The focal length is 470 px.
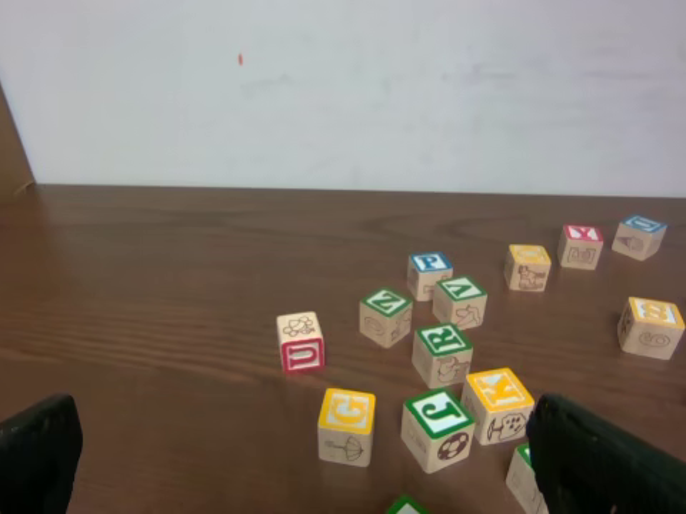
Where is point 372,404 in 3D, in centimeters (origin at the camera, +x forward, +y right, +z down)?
(27.4, 1.6, 8.7)

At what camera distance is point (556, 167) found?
1.935 feet

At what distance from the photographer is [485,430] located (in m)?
0.279

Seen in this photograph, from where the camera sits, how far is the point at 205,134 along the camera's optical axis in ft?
2.007

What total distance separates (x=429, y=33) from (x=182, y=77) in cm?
30.6

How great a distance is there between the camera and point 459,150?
1.936 feet

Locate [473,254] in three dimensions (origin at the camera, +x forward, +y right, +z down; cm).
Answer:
(48.0, 12.9, -0.2)

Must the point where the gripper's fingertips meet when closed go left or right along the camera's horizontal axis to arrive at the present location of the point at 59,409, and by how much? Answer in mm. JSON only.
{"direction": "left", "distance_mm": 44}

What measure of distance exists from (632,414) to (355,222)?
0.322 m

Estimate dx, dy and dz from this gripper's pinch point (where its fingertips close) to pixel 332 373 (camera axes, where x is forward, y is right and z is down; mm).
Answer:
(241, 1, 50)

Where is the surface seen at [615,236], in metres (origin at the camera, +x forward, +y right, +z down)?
(0.511, 0.283, -0.022)

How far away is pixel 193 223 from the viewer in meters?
0.549

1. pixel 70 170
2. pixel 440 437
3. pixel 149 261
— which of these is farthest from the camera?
pixel 70 170

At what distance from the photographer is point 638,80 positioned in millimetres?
535

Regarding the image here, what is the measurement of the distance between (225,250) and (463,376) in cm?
27.9

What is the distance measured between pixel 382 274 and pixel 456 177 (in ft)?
0.745

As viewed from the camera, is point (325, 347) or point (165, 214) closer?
point (325, 347)

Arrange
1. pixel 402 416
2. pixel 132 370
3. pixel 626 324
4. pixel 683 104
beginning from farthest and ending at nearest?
pixel 683 104 > pixel 626 324 > pixel 132 370 > pixel 402 416

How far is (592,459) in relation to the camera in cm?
7.9

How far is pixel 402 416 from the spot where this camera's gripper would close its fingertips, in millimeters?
225

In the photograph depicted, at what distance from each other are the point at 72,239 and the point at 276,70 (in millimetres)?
317

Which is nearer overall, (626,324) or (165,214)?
(626,324)

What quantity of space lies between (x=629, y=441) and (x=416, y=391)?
25.5 cm

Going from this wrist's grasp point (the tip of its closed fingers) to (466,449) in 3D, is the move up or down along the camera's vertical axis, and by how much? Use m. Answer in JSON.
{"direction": "down", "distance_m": 0.076}

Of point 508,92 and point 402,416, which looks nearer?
point 402,416

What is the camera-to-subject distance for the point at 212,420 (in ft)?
0.975

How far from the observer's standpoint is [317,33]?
0.538 meters
